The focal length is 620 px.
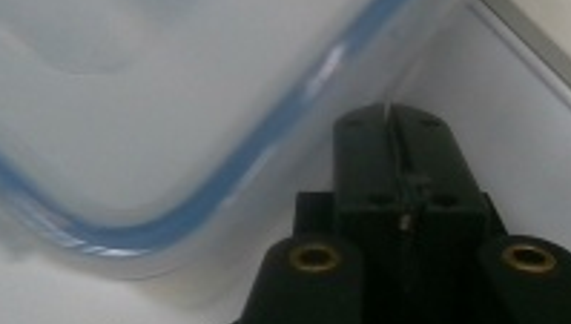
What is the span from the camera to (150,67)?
172mm

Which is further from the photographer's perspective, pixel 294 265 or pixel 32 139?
pixel 32 139

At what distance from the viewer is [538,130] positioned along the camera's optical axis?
0.535 feet

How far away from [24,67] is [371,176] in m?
0.122

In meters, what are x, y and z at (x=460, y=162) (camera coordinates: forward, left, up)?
(0.091, -0.026, 0.000)

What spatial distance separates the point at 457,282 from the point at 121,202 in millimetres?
93

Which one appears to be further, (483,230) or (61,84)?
(61,84)

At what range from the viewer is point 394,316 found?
3.24 inches

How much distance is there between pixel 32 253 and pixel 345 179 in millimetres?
100

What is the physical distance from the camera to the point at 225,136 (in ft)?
0.526

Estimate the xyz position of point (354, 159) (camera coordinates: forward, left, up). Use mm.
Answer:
(94, -11, 0)

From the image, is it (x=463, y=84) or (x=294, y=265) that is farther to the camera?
(x=463, y=84)

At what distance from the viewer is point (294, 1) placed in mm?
176

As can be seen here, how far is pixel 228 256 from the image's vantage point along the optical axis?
149 millimetres

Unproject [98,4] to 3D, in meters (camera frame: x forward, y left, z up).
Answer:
(0.181, 0.054, 0.046)

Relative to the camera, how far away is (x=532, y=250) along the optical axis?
0.075 meters

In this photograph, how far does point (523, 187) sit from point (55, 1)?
0.461 ft

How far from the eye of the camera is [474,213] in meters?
0.079

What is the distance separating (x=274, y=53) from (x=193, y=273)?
63mm

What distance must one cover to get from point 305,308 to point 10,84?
0.437 feet

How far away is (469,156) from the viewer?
6.36 inches
